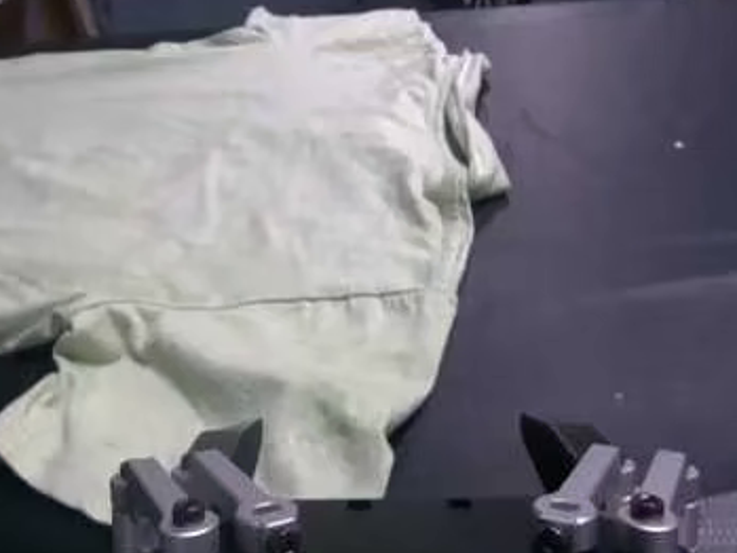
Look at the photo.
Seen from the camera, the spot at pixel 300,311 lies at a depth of 13.6 in.
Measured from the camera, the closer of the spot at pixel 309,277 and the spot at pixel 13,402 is the spot at pixel 13,402.
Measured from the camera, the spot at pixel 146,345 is 12.9 in away.
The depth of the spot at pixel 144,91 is 23.0 in.
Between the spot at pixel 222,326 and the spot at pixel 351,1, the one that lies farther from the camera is the spot at pixel 351,1.
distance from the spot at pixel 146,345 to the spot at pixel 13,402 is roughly 2.5 in
